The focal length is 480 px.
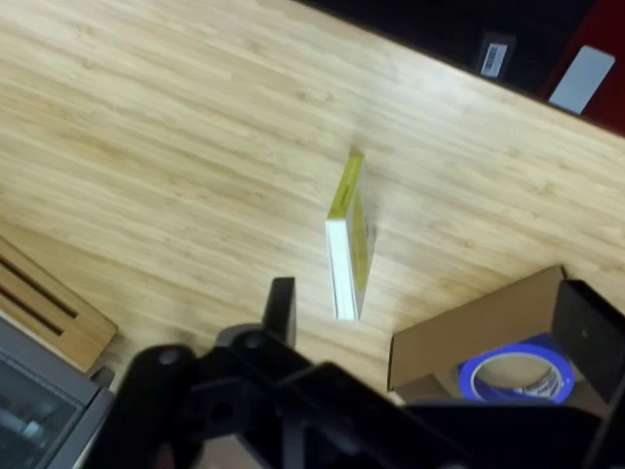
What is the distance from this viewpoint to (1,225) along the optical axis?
1.652 ft

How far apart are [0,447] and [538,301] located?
0.59 metres

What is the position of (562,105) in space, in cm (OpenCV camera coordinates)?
(60.6, -31.4, 113.0)

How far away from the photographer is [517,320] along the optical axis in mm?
380

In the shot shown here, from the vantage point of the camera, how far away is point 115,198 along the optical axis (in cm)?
45.7

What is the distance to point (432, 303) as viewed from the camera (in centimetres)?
45.0

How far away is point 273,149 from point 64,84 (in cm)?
17.8

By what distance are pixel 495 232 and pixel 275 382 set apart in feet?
1.11

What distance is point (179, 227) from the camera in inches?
18.15

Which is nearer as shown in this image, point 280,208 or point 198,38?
point 198,38

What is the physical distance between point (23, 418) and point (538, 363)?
529 millimetres

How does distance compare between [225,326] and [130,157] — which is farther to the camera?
[225,326]

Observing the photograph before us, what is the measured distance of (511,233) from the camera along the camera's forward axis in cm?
39.2

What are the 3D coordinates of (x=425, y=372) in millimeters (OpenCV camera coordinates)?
(96, 117, 398)

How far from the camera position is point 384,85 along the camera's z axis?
1.142ft

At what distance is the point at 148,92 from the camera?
1.283ft

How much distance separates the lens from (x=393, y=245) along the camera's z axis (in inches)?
16.67

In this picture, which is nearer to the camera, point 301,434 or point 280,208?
point 301,434

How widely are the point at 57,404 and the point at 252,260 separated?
0.24 m

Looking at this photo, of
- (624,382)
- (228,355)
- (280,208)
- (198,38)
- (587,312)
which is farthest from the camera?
(280,208)

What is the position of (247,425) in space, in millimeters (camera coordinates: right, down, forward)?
(-16, 46, 117)

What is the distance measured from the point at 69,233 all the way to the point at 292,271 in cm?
22.8

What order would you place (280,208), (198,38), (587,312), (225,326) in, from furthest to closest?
(225,326) > (280,208) > (198,38) > (587,312)
